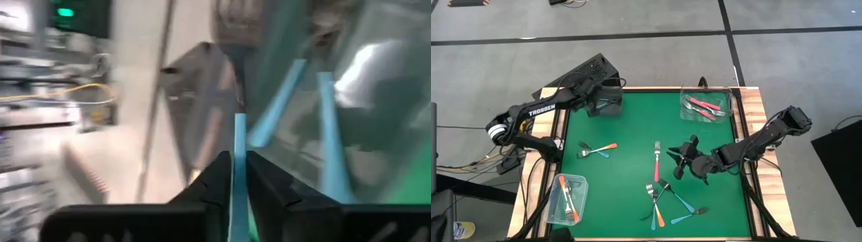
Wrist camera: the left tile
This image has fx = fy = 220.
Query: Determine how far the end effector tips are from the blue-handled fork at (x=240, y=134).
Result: 1.3 centimeters.
